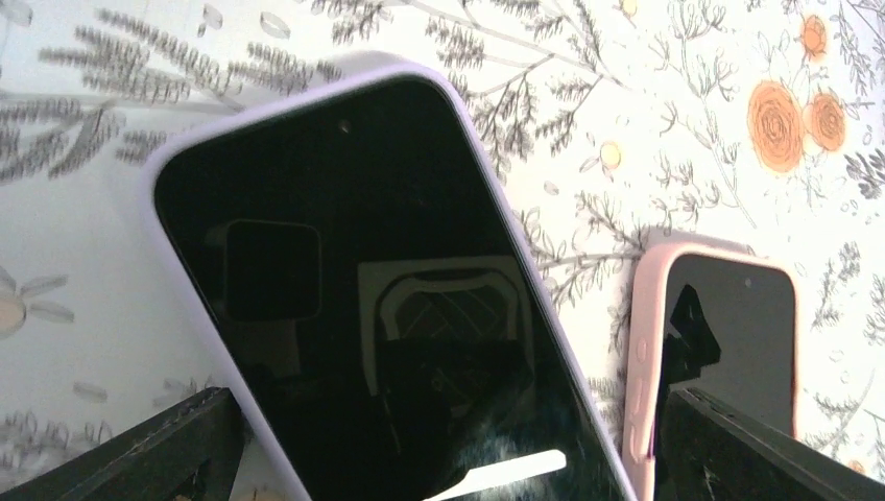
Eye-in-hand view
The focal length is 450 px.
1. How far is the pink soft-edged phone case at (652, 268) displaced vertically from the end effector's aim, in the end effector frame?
0.5 centimeters up
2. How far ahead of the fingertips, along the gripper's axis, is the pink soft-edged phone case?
5.7 centimeters
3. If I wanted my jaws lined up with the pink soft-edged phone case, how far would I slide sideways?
6.4 centimeters to the right
